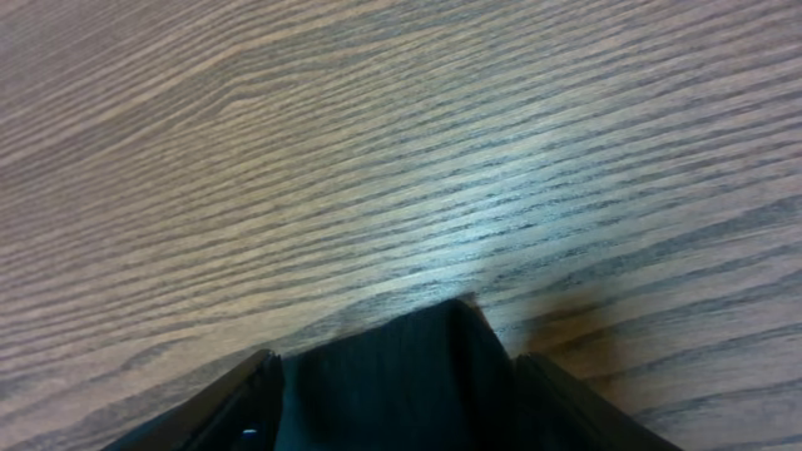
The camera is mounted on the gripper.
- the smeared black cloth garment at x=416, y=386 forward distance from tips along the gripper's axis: 0.012m
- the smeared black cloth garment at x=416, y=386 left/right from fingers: 0.005m right
